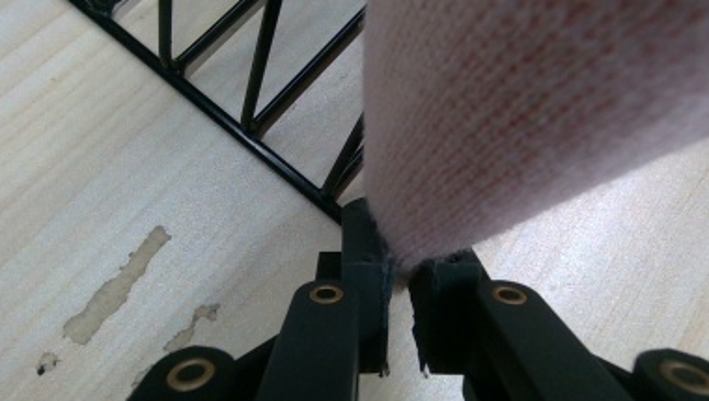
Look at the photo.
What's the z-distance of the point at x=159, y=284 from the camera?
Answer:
4.7in from the camera.
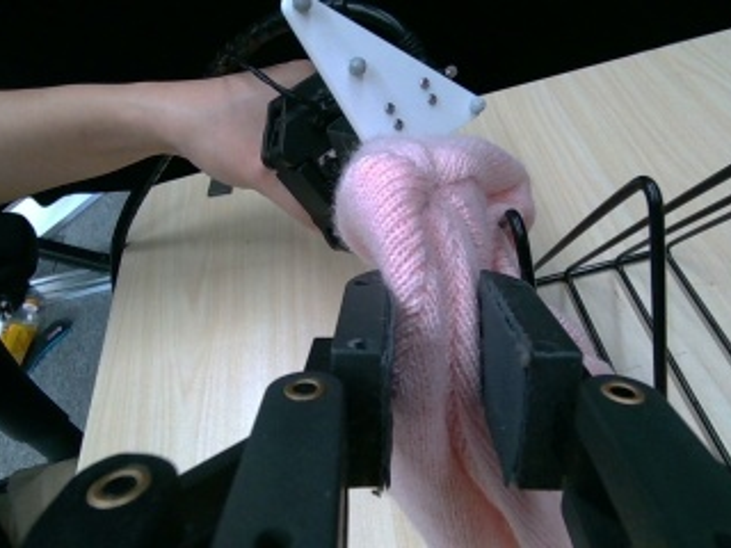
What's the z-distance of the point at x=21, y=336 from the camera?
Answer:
51.9in from the camera.
